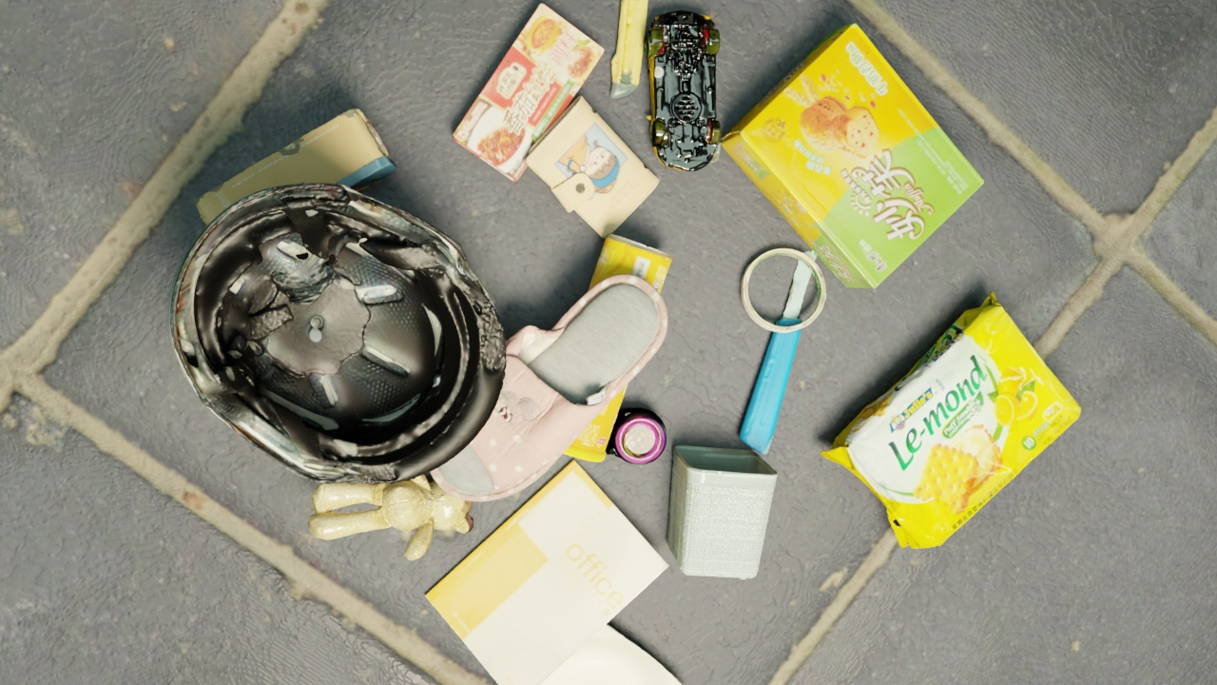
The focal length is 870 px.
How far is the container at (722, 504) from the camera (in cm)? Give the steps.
Edges: (722, 448), (722, 578)
Actual size across the view ≈ 13.1 cm
Size in the image = 578 - 448 = 130 px
Depth = focal length · actual size / size in the image = 870 · 13.1 / 130 = 87.7 cm
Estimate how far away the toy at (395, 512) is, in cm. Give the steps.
Edges: (309, 529), (471, 516)
Actual size across the view ≈ 15.3 cm
Size in the image = √((471 - 309)² + (529 - 516)²) = 163 px
Depth = focal length · actual size / size in the image = 870 · 15.3 / 163 = 81.7 cm
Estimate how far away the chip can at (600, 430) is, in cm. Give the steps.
Edges: (640, 243), (570, 455)
Actual size across the view ≈ 21.7 cm
Size in the image = √((640 - 570)² + (455 - 243)²) = 223 px
Depth = focal length · actual size / size in the image = 870 · 21.7 / 223 = 84.7 cm
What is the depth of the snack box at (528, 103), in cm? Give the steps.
Edges: (574, 25), (482, 161)
Actual size across the view ≈ 15.7 cm
Size in the image = √((574 - 482)² + (161 - 25)²) = 164 px
Depth = focal length · actual size / size in the image = 870 · 15.7 / 164 = 83.3 cm
